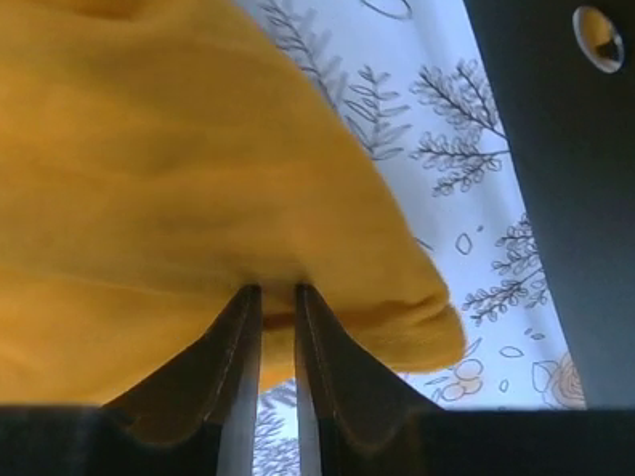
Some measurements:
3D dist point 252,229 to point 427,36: 2 inches
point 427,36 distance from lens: 5 inches
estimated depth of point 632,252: 4 inches
